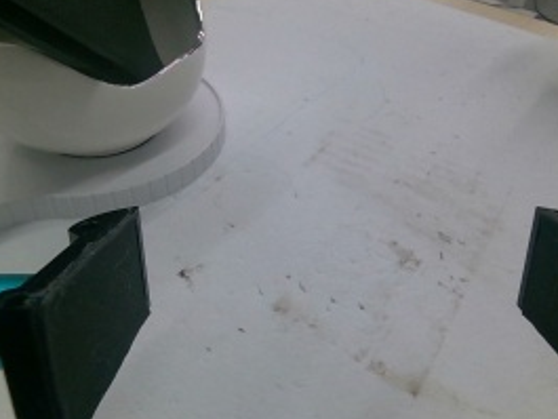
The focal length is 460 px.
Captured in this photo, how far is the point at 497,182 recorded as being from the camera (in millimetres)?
301

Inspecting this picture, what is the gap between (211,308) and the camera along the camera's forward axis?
0.693ft

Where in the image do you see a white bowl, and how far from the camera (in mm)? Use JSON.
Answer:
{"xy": [57, 89], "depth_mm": 209}

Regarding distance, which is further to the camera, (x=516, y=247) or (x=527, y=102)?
(x=527, y=102)

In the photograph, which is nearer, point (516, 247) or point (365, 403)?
point (365, 403)

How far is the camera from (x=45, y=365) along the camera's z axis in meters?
0.066

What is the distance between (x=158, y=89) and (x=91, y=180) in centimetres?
6.3

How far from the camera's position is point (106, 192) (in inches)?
9.71

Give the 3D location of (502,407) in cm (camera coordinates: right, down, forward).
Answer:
(9.4, 8.3, 18.5)

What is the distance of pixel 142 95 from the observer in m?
0.228

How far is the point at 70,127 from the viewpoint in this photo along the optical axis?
0.739 ft

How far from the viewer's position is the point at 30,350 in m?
0.065

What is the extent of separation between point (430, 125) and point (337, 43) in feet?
0.491

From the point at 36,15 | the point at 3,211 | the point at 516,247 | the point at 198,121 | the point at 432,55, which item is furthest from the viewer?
the point at 432,55

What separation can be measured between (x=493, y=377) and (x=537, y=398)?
19 mm

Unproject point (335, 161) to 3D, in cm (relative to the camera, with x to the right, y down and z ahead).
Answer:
(3.8, -3.2, 30.3)

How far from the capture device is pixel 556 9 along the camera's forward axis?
8.377 feet

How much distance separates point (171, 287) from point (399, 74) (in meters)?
0.290
